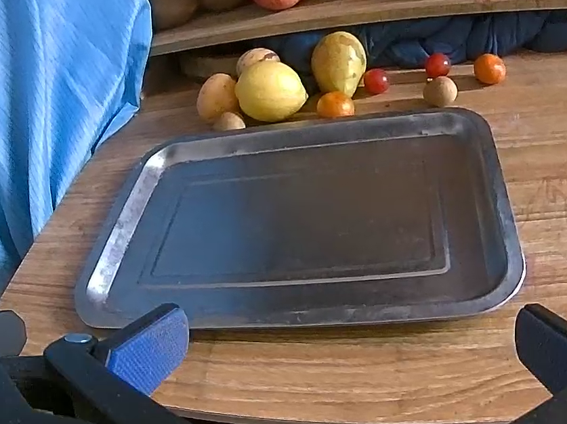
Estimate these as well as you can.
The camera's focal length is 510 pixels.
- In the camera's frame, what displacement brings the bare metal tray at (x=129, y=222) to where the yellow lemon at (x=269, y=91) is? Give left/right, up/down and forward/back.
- right by 11.1 centimeters / up by 11.5 centimeters / forward by 5.2 centimeters
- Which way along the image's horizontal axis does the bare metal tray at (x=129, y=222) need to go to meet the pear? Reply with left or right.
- right
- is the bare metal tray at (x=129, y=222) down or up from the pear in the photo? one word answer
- down
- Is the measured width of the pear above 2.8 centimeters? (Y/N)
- Y
